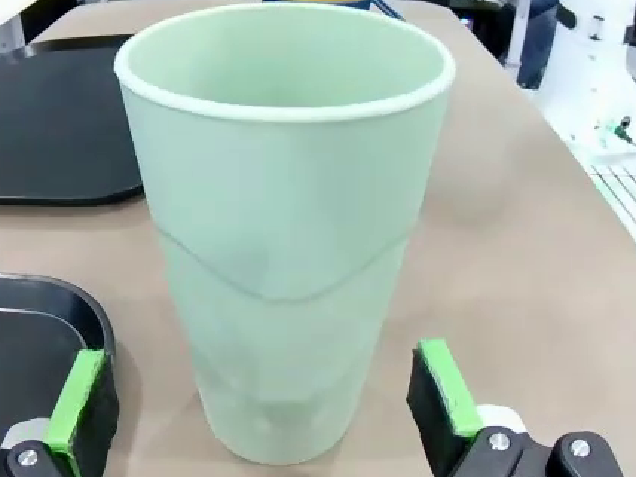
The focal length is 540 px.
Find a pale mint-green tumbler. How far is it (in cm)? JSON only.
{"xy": [284, 119], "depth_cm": 9.9}
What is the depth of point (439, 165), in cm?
38.1
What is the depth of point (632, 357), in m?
0.228
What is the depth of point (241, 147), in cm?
10.4
